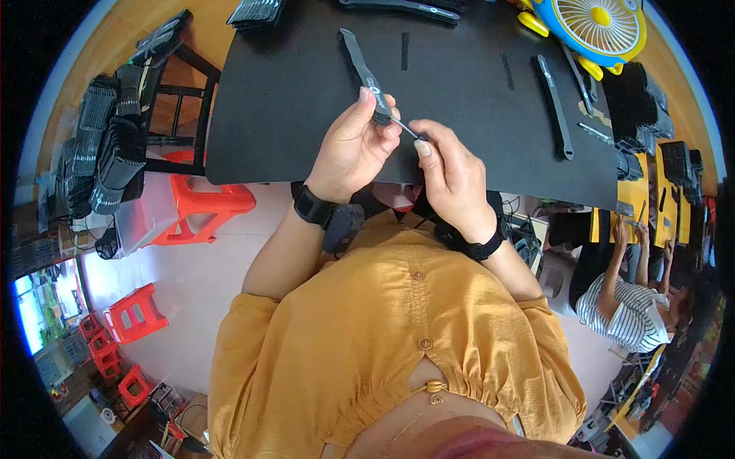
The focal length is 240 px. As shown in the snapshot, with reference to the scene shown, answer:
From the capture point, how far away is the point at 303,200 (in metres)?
0.268

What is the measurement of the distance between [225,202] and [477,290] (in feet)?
3.267

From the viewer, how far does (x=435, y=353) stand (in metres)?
0.190

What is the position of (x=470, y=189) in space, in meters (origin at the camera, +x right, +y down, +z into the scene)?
(0.106, -0.050, 0.235)

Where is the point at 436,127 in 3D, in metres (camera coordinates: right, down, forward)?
(0.065, -0.111, 0.216)

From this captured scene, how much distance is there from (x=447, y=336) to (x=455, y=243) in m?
0.155

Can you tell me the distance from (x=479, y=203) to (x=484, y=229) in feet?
0.124

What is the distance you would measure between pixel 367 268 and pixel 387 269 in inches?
0.84

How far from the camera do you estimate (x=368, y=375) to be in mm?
169

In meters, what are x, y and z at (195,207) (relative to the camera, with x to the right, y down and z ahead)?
(-0.714, -0.115, 0.747)

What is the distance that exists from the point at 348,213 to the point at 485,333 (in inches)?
7.53

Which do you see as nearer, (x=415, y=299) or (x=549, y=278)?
(x=415, y=299)

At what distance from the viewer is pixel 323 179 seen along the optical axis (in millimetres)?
254

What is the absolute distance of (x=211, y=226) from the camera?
90.3 cm

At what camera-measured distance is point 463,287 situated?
232mm

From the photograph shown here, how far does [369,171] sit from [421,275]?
13.6 cm

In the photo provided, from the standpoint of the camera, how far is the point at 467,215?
10.04 inches

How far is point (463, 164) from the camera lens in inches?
8.78

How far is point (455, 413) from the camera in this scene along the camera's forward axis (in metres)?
0.145
